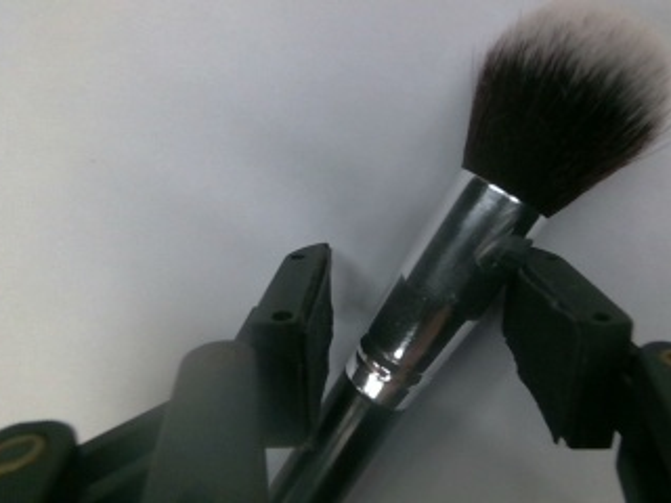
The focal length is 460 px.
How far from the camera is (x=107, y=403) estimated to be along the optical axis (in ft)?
0.433

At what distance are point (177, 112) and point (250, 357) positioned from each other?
0.075 m

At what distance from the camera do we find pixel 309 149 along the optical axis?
110mm

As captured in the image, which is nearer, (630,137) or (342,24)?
(630,137)

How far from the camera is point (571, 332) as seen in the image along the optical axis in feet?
0.209

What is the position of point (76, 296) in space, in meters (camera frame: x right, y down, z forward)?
(-0.069, 0.012, 0.129)

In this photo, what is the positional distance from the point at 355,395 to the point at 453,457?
43 millimetres

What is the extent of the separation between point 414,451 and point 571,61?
95 millimetres

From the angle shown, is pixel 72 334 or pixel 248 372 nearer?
pixel 248 372

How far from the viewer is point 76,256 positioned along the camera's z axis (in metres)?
0.127

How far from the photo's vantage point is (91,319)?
129 mm

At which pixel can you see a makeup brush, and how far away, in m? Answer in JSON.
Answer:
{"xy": [567, 116], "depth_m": 0.066}

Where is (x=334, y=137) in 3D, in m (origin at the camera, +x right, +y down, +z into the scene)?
(0.000, -0.027, 0.108)

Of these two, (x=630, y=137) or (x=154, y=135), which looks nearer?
(x=630, y=137)

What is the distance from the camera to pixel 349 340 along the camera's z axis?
4.17 inches

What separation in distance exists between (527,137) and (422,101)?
0.123 ft

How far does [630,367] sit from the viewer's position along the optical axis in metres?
0.061

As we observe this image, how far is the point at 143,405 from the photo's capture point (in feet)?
0.424
